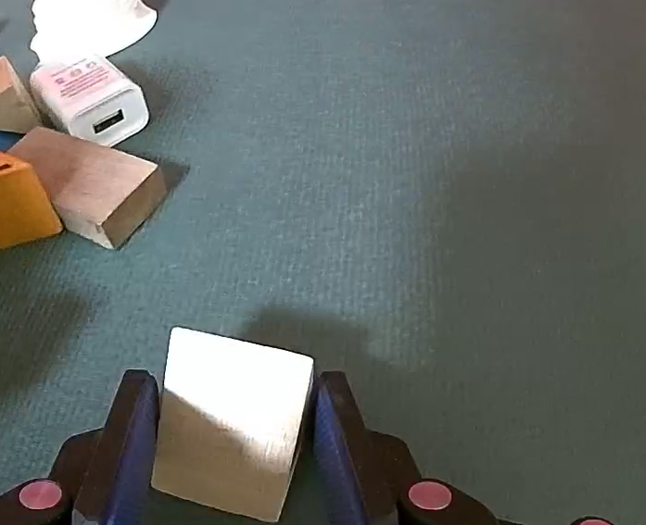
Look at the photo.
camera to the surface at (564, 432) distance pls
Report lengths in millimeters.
around 126 mm
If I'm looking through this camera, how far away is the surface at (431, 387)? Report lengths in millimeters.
around 135 mm
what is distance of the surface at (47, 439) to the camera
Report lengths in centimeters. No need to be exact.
around 13 cm
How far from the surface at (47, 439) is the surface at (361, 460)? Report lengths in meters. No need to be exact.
around 0.08 m
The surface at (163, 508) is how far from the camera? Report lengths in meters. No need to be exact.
around 0.12 m
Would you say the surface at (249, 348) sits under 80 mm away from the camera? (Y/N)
N
